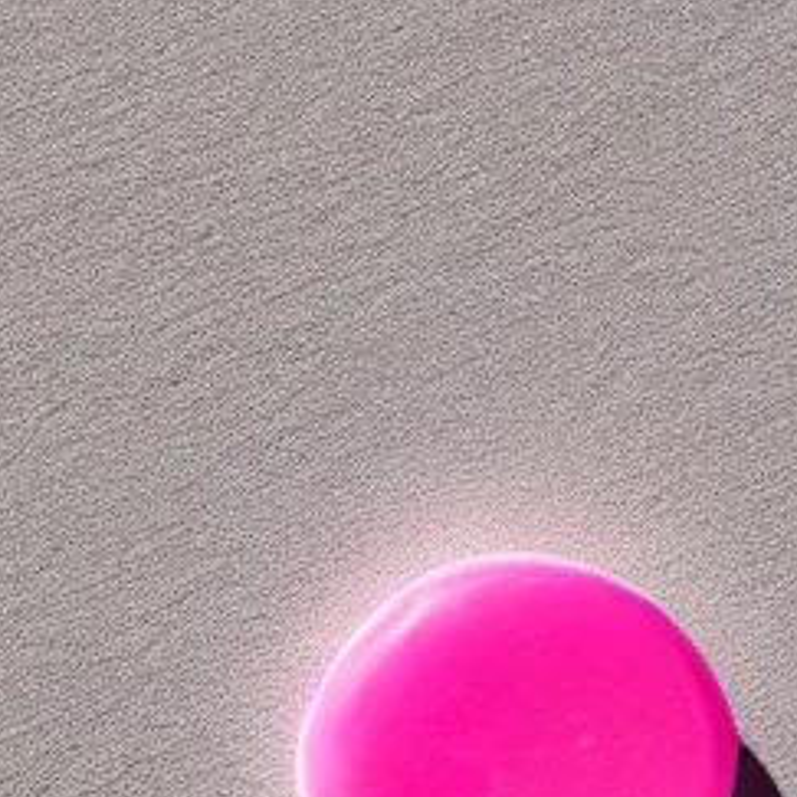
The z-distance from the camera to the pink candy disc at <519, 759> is 29.1 centimetres.
